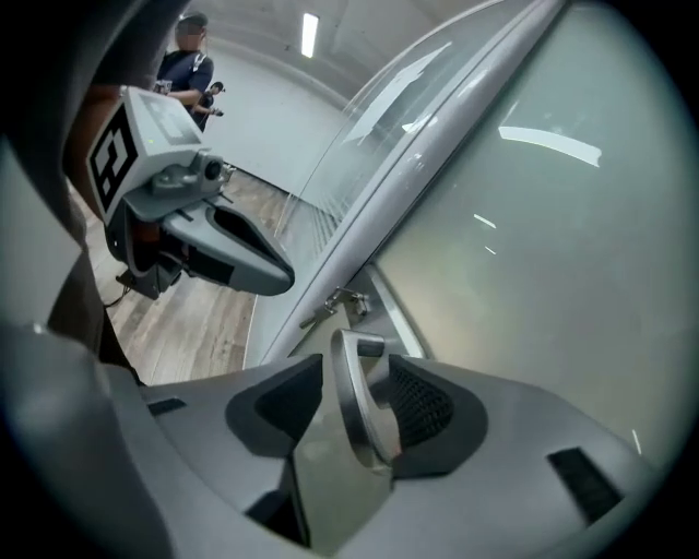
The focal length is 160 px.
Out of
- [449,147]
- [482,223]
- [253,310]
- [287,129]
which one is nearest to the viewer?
[482,223]

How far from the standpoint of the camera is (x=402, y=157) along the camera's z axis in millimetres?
184

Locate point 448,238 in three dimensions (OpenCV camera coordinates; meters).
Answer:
(0.105, -0.040, 0.156)

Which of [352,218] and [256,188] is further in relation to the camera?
[256,188]

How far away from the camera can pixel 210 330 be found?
947 millimetres

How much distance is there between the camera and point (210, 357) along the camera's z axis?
0.833 m

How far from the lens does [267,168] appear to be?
3.161m

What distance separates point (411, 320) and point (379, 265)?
0.094 m

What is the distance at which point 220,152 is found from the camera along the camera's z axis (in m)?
2.703

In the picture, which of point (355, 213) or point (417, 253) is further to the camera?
point (355, 213)

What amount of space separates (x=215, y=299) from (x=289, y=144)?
3478 millimetres

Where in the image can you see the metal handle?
(352, 399)

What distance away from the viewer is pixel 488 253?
11.8cm

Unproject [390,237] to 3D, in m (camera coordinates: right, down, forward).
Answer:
(0.060, -0.057, 0.231)

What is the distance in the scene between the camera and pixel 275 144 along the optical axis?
282.4 cm

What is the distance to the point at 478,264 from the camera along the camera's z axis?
0.406 ft

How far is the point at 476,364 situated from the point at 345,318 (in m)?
0.179

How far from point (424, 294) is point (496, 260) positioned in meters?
0.076
